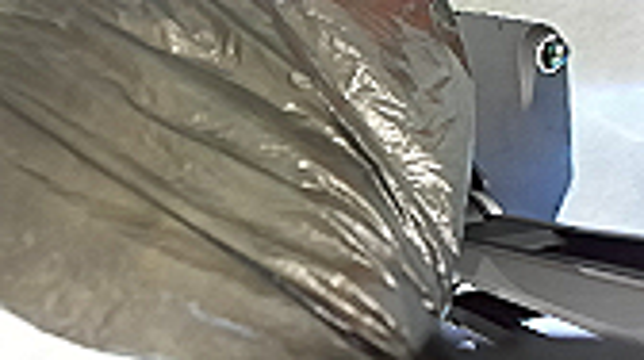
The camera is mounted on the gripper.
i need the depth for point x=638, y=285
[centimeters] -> 20.2cm.
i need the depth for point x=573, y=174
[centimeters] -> 57.3cm.
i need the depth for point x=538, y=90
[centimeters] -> 53.8cm.
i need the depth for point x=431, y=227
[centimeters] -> 14.0cm.
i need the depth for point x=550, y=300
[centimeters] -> 23.1cm.
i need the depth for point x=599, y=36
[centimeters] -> 98.2cm.
